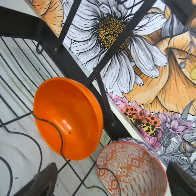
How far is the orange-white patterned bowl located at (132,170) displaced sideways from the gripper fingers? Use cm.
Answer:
4.2 centimeters right.
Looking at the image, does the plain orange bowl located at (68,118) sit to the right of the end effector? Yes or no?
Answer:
No.
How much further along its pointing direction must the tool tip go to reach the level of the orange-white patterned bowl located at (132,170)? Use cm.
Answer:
8.1 centimeters.
